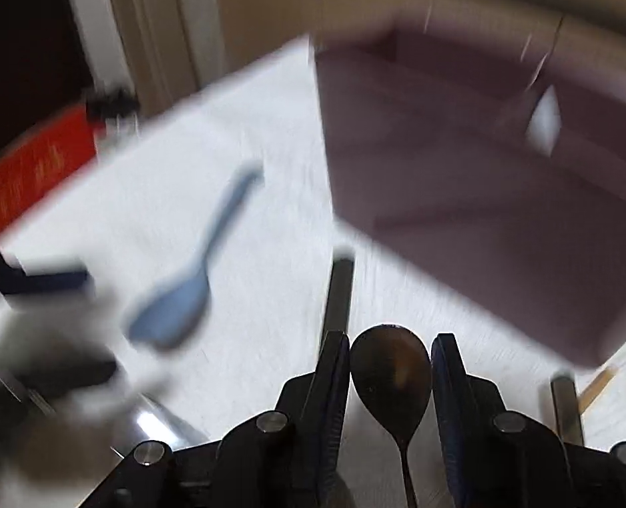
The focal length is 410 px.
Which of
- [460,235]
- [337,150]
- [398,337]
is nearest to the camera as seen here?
[398,337]

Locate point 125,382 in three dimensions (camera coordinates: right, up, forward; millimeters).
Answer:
(-103, -68, 197)

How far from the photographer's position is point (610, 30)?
0.202 meters

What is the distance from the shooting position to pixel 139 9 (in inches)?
18.59

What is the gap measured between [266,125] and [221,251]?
13.4cm

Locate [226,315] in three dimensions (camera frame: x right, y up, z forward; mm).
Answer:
(-47, -33, 217)

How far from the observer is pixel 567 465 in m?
0.059

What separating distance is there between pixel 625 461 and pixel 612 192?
0.276 feet

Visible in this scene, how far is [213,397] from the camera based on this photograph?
187mm

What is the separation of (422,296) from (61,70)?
1.962 metres

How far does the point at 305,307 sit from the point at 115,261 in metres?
0.139

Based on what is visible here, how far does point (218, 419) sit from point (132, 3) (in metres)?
0.561

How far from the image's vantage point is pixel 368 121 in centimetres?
17.1

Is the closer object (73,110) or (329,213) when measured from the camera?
(329,213)

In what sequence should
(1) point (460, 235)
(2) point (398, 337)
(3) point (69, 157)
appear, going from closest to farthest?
1. (2) point (398, 337)
2. (1) point (460, 235)
3. (3) point (69, 157)

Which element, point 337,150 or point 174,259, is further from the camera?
point 174,259

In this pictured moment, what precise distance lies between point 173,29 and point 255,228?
0.441 m

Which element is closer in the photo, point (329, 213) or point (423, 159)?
point (423, 159)

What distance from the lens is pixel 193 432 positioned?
17.6 centimetres

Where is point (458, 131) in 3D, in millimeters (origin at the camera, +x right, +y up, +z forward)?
(51, 44, 136)

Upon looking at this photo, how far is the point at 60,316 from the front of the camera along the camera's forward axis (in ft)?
0.760

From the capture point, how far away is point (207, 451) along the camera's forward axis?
0.077 metres

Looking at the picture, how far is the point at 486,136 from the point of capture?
128mm
